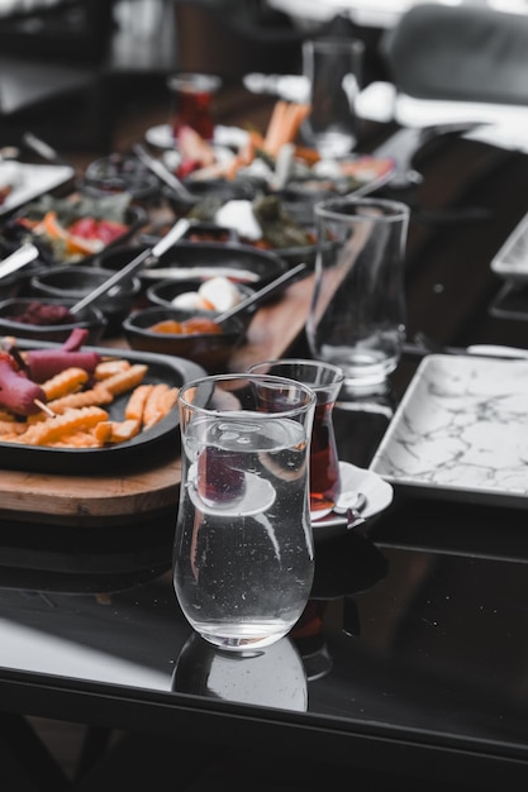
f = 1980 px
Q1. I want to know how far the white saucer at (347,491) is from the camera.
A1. 1.09 meters

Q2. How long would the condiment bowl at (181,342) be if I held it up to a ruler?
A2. 0.07 meters

